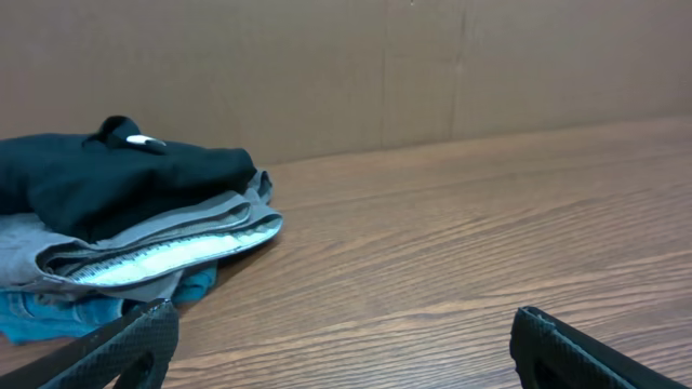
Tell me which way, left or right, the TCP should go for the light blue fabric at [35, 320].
left
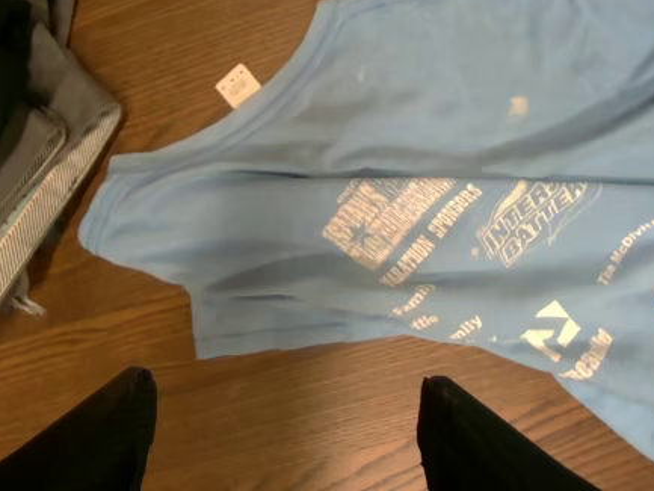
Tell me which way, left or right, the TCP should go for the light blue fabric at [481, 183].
right
